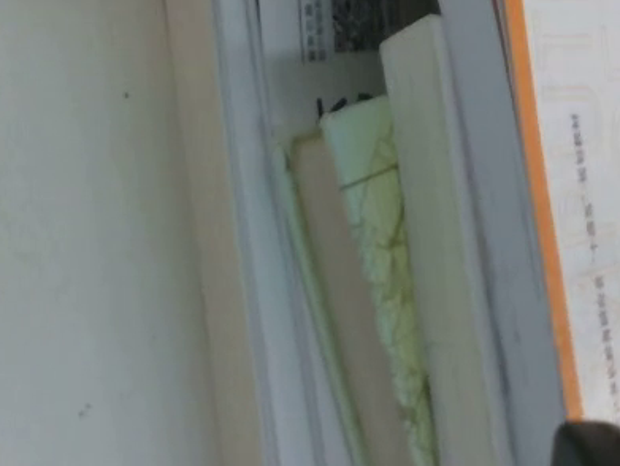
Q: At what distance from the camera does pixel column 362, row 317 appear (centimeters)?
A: 23.9cm
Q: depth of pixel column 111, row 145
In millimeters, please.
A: 273mm
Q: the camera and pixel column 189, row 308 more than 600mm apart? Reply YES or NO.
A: NO
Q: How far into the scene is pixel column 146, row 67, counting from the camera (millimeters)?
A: 284mm
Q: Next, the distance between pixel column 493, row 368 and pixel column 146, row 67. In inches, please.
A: 5.3in
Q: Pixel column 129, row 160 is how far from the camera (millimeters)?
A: 276mm
